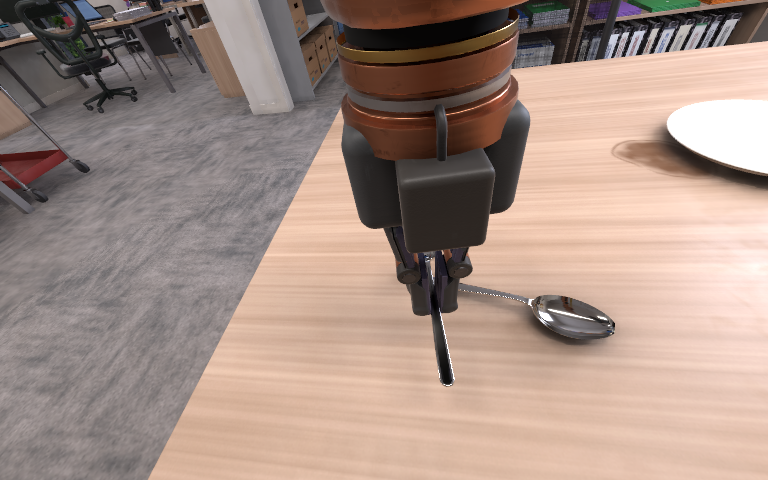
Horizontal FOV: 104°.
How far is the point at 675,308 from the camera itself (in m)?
0.256

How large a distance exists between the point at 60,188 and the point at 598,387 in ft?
11.090

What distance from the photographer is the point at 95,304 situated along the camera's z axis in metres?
1.389

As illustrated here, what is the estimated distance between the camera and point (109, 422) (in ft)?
3.283

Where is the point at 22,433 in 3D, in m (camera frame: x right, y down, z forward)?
(-1.216, 0.651, 1.015)

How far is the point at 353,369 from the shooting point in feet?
0.844

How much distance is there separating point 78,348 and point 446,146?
1.759m

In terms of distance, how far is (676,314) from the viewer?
252 millimetres

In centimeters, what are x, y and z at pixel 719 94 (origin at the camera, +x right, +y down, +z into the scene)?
(54.4, -23.6, 48.9)

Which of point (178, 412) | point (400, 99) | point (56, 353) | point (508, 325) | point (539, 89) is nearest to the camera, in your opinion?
point (400, 99)

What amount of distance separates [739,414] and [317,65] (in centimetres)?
345.0

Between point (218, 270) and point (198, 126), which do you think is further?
point (198, 126)

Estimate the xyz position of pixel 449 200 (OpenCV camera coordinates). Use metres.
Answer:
(0.022, -0.013, 0.102)

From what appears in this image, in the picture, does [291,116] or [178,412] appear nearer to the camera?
[178,412]

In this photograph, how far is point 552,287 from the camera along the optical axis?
286mm

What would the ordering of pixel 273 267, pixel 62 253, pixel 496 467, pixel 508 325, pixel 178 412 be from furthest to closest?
pixel 62 253, pixel 178 412, pixel 273 267, pixel 508 325, pixel 496 467

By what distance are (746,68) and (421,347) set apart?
78.3 centimetres

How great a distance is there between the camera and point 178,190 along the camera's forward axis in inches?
79.71

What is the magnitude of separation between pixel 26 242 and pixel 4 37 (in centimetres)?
381.6

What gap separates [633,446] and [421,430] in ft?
0.450

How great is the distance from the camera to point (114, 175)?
2326mm

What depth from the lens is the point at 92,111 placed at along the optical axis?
12.081 ft
